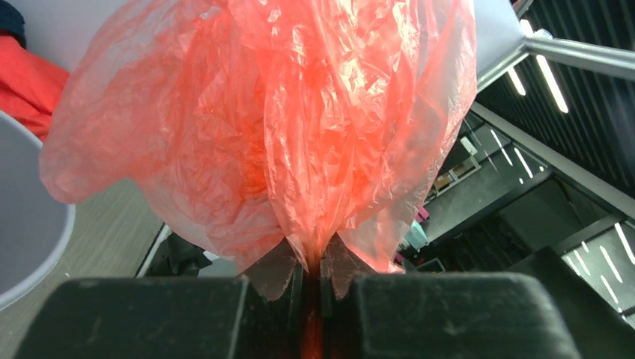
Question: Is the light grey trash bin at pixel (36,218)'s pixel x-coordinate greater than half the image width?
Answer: no

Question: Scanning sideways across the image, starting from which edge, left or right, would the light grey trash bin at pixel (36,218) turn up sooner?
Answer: left

